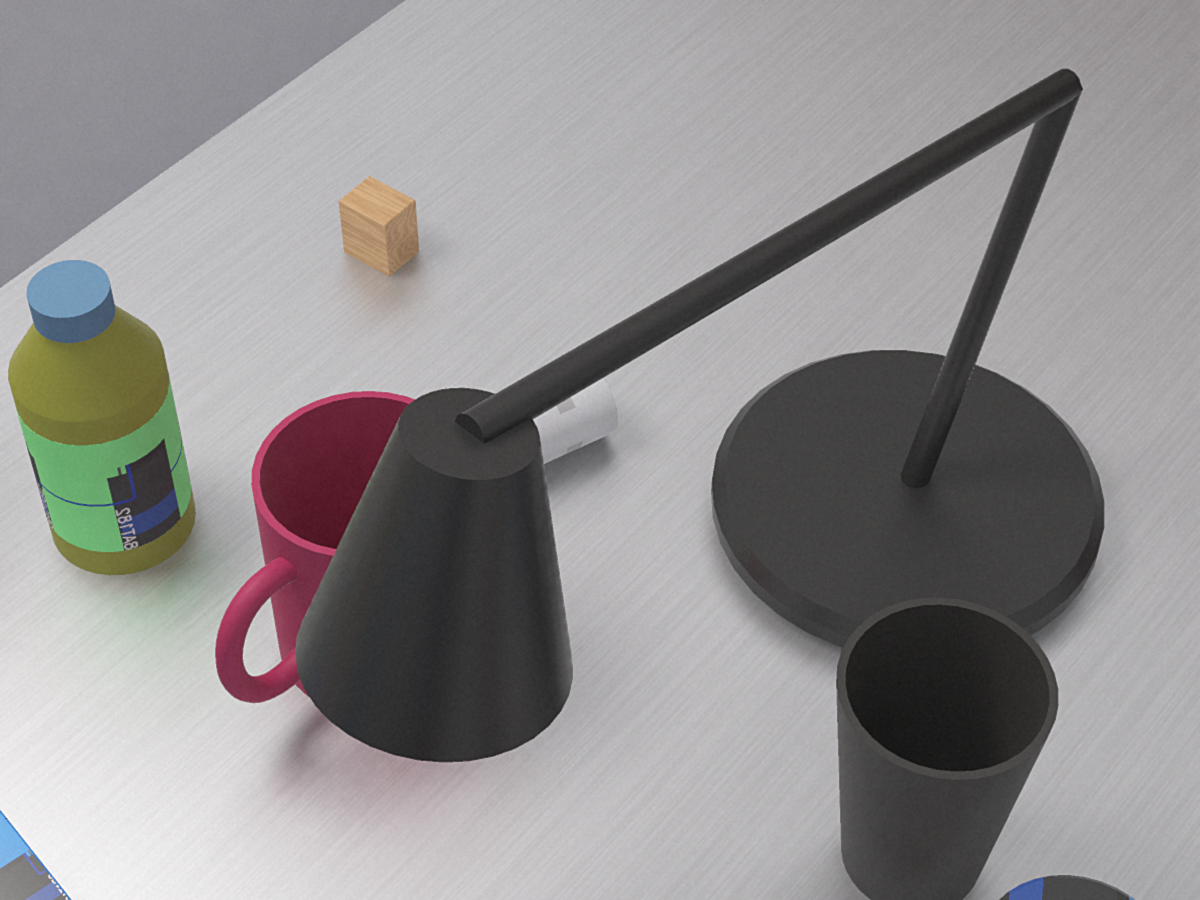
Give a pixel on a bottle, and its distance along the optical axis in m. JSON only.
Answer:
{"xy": [100, 425], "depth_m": 0.821}

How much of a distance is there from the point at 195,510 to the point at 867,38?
1.414 feet

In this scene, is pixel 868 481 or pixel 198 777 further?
pixel 868 481

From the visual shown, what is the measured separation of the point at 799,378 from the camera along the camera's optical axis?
3.070ft

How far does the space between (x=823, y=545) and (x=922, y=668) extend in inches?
4.51

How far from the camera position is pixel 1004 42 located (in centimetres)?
111.4

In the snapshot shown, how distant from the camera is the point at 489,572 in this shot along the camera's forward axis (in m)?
0.623

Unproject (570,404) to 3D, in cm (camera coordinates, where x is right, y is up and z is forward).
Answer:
(-1.2, 1.9, 90.8)

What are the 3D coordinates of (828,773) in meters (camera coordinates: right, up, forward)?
(0.085, -0.120, 0.828)

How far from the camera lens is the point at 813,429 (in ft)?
3.008

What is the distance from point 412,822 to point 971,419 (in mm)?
289

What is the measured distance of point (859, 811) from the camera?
0.751m

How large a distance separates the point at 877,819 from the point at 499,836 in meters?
0.146

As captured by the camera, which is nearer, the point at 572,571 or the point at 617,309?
the point at 572,571

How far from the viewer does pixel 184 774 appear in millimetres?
825

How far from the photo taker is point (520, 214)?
1.028 metres

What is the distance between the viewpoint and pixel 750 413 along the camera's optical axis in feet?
3.026

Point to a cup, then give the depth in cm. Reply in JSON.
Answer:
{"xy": [937, 717], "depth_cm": 78.7}

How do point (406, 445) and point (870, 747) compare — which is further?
point (870, 747)
